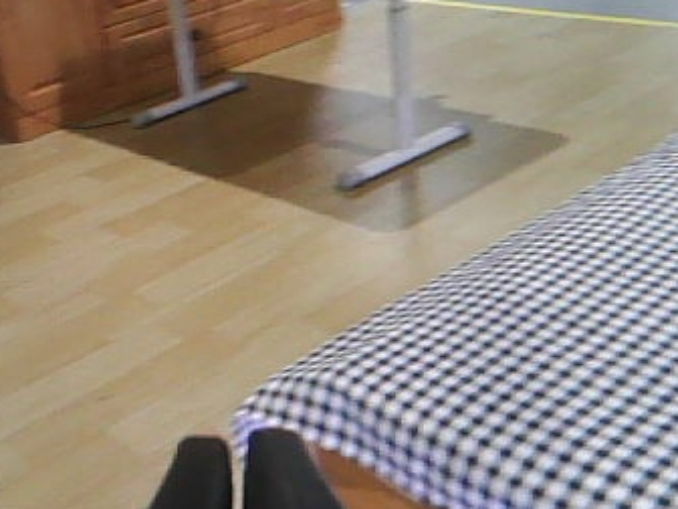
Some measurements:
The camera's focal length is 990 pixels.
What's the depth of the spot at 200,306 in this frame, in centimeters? approx. 220.0 centimeters
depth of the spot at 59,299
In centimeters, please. approx. 228.5 centimeters
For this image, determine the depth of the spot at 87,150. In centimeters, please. approx. 322.0 centimeters
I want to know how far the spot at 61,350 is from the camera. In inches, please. approx. 81.5 inches
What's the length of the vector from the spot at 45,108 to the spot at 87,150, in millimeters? approx. 301 millimeters
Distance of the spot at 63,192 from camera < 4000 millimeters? yes
